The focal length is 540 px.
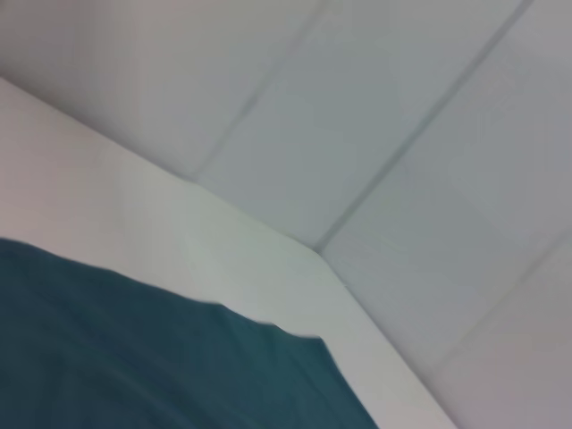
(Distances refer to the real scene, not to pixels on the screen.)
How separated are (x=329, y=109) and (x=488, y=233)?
0.375 m

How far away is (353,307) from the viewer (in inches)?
42.25

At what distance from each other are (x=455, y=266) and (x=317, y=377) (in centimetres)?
47.9

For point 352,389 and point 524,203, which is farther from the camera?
point 524,203

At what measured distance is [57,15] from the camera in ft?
2.488

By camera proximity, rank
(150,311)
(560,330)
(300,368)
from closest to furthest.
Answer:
(150,311), (300,368), (560,330)

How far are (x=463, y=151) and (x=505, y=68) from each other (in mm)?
181

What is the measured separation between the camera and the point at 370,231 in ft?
3.866

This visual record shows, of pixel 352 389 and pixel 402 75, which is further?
pixel 402 75

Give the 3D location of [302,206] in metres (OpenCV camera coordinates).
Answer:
(0.049, -0.024, 1.162)

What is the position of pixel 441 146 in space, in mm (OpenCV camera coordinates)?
(332, -149, 1129)

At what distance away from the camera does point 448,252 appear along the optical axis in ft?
3.432

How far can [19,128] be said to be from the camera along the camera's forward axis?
0.657 metres

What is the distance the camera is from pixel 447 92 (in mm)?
1146

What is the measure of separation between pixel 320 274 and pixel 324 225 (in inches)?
6.18

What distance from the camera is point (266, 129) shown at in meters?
1.011

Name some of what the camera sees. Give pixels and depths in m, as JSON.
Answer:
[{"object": "shirt", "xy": [135, 358], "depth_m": 0.442}, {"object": "pale tiled floor", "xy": [402, 134], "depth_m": 1.169}]

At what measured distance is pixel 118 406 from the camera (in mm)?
386
